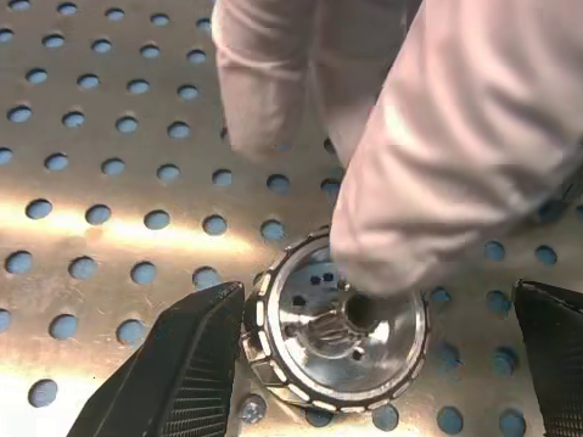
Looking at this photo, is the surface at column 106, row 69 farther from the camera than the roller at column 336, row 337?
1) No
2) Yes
2

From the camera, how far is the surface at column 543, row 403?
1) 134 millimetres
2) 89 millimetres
2

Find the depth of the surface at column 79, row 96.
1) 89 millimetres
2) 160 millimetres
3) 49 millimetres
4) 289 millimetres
2

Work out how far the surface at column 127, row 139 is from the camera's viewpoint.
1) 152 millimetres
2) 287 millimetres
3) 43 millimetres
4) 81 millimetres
1

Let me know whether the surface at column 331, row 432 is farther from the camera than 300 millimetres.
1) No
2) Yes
1

